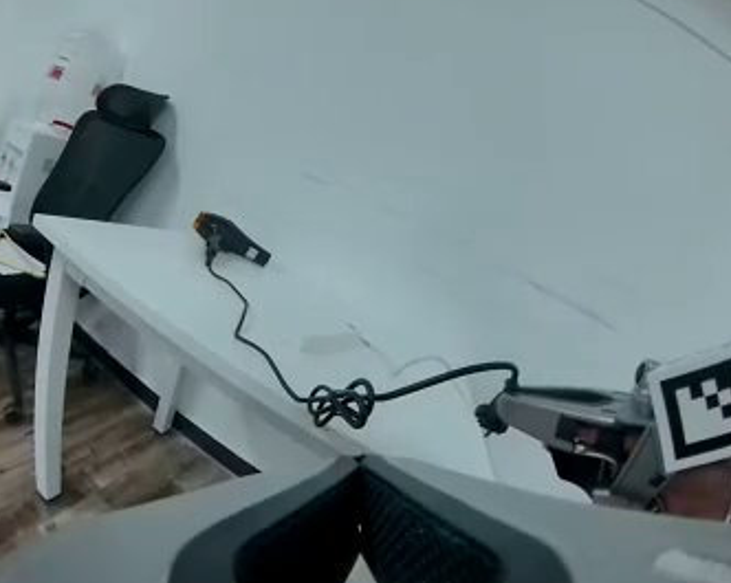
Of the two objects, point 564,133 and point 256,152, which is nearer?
point 564,133

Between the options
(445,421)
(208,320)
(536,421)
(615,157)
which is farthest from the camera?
(615,157)

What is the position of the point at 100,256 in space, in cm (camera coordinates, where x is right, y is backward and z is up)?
(-46.0, -48.8, 6.2)

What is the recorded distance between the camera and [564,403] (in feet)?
0.752

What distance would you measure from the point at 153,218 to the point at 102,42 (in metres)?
0.914

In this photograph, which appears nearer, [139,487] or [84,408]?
[139,487]

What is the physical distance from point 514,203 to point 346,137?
1.748ft

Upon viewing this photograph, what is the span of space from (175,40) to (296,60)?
2.109ft

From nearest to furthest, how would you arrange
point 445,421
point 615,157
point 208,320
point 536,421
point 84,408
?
point 536,421 < point 208,320 < point 445,421 < point 615,157 < point 84,408

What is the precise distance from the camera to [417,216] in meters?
0.935

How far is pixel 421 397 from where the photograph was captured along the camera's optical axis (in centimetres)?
59.3

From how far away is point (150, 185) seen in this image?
3.742ft

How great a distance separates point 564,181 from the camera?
839mm

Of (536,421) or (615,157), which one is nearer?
(536,421)

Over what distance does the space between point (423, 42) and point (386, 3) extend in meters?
0.219

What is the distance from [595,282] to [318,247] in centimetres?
82.3

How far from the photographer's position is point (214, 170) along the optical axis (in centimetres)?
107.3

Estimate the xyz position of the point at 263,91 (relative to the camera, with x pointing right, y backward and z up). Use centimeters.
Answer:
(-35.1, -102.0, 69.0)

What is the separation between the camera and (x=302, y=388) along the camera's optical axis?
0.432m

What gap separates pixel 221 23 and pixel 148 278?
1.191 m

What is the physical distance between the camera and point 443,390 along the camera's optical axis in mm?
678

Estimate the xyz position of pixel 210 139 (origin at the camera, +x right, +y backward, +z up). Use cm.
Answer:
(-55.5, -107.2, 54.6)

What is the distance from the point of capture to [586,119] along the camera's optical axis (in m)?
0.810
